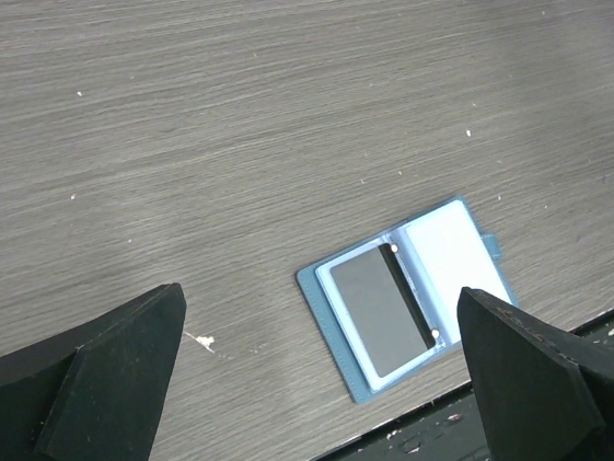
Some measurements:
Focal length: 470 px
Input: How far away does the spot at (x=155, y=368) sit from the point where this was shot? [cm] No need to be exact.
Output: 12 cm.
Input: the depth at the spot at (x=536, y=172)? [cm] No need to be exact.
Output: 42 cm.
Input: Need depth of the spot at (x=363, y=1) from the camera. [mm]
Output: 407 mm.
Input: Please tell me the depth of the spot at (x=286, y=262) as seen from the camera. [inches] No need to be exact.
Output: 13 in.
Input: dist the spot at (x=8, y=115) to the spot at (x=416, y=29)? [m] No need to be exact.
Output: 0.32 m.
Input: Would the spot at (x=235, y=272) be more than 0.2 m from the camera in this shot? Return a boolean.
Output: True
